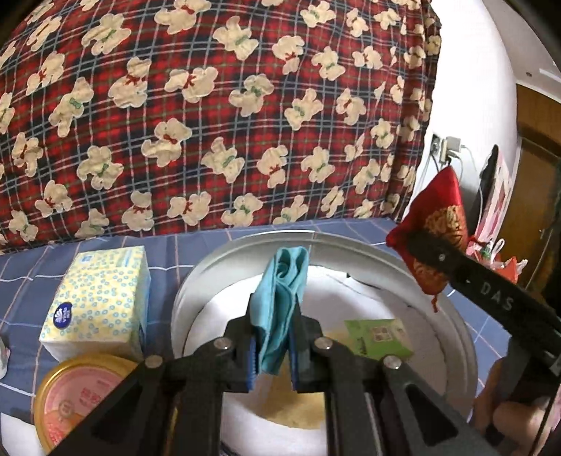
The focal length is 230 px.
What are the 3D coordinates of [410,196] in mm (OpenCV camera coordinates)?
(377, -96, 571)

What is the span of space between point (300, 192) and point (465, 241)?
13.63 inches

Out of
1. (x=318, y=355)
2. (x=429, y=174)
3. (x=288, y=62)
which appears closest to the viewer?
(x=318, y=355)

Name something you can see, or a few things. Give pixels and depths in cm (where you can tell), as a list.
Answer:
- red plaid bear-print quilt [206, 111]: 28.6 cm
- folded teal cloth [282, 297]: 10.1 cm
- blue checked bedsheet [19, 271]
- round gold-rimmed tin [79, 398]
- round white tray [458, 345]
- dotted tissue box [102, 299]: 13.3 cm

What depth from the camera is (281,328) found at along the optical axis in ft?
0.306

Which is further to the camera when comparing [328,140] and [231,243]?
[328,140]

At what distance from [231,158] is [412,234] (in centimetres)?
29.5

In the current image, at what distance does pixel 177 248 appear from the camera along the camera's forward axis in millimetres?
314

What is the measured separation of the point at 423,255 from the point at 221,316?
191mm

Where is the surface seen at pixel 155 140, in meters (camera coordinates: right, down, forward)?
(-0.177, -0.130, 0.269)

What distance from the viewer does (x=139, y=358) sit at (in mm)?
128

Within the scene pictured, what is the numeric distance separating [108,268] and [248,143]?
28.0 centimetres

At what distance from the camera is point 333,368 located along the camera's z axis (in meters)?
0.062

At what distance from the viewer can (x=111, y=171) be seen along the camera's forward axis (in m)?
0.254

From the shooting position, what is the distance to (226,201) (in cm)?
38.4

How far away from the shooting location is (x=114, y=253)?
0.617ft

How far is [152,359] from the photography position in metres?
0.061

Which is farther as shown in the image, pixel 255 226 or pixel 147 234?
pixel 255 226
